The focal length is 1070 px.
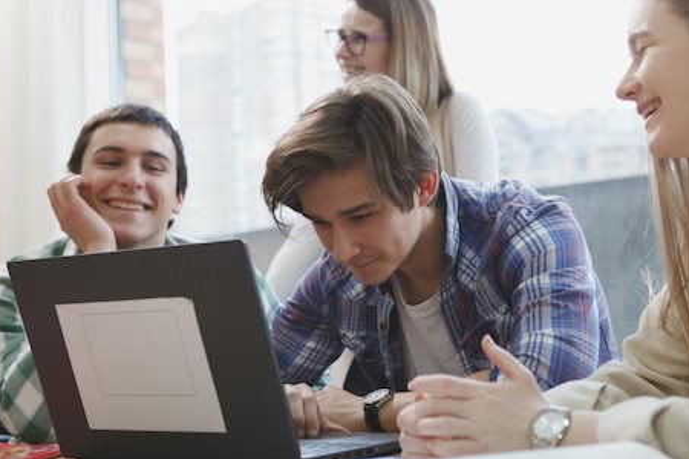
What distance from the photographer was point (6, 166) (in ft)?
12.4

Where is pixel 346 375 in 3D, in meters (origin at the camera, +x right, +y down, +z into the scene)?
(0.00, 0.27, 2.02)

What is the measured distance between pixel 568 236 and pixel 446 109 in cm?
96

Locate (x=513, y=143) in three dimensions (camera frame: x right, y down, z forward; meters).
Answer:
(0.46, -0.23, 2.88)

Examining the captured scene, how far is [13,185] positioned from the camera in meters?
3.76

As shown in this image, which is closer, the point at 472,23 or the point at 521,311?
the point at 521,311

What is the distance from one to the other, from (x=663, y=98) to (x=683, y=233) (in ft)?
0.65

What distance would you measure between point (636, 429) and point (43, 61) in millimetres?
3168

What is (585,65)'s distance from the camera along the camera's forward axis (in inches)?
105

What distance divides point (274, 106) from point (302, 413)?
2156 millimetres

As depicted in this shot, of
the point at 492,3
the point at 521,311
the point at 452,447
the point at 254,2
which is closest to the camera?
the point at 452,447

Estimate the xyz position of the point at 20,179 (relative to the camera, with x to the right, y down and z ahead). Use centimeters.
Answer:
(-112, -17, 375)

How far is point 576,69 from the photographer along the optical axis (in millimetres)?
2701

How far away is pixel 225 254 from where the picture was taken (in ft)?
3.98

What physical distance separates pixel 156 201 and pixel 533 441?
1.53 metres

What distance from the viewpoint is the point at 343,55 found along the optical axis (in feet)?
9.03

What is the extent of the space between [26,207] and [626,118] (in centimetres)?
214

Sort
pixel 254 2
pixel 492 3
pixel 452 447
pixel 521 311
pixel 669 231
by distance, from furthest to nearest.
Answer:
pixel 254 2, pixel 492 3, pixel 521 311, pixel 669 231, pixel 452 447

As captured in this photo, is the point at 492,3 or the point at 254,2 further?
the point at 254,2

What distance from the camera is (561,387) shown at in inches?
51.1

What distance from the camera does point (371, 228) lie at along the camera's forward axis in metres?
1.69

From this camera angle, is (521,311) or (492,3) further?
(492,3)

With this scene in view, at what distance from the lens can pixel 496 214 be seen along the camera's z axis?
182 cm
